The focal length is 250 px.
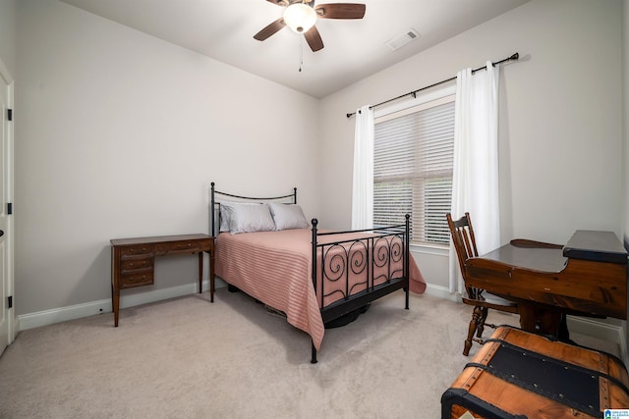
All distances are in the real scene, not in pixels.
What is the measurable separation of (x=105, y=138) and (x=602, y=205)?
4.57 metres

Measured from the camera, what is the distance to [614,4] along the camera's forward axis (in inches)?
78.8

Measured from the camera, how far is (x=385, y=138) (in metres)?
3.61

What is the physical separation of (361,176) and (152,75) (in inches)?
112

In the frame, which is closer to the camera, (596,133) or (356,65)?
(596,133)

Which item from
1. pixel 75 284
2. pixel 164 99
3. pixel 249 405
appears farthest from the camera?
pixel 164 99

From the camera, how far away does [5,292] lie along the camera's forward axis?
1930 millimetres

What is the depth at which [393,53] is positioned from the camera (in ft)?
10.4

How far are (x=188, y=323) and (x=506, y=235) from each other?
3.18m

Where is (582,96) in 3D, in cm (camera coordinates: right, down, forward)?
(225, -95, 214)

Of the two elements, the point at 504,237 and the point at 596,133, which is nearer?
the point at 596,133

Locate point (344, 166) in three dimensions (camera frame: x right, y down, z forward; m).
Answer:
(0.49, -0.71, 4.16)

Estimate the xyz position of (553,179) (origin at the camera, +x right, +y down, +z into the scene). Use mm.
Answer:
(2141, -273, 2279)

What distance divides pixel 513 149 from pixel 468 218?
3.19ft

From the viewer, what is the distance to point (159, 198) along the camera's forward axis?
9.61ft

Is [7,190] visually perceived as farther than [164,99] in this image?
No

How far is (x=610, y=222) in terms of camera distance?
6.68 ft

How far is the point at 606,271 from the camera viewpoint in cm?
107

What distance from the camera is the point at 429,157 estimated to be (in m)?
3.15

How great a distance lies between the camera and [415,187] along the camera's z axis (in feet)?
10.8

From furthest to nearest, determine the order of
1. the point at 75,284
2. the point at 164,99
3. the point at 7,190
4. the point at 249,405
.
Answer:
1. the point at 164,99
2. the point at 75,284
3. the point at 7,190
4. the point at 249,405

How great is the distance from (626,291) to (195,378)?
221 cm

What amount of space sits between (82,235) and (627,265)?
384 centimetres
